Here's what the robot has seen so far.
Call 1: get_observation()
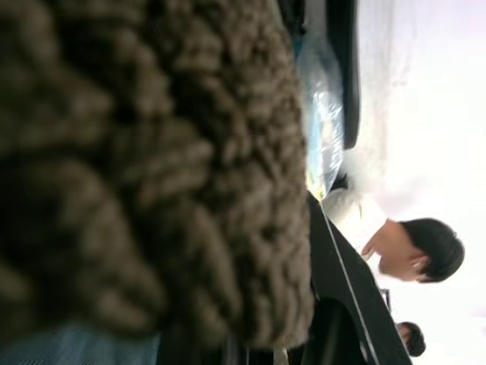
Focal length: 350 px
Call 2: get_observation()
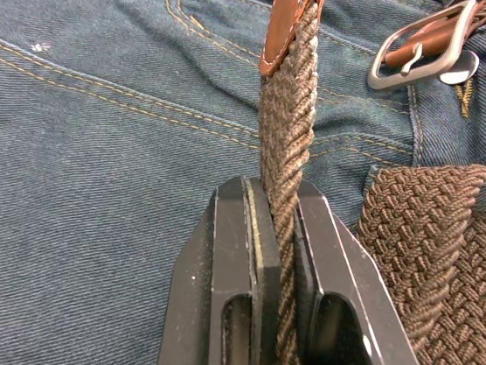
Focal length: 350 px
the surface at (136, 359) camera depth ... 10.2 centimetres
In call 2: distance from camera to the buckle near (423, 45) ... 13.0 centimetres
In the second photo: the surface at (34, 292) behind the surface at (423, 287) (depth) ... 2.4 centimetres
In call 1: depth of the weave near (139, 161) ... 4.9 centimetres
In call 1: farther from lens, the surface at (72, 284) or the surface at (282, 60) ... the surface at (282, 60)
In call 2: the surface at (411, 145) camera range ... 12.0 centimetres
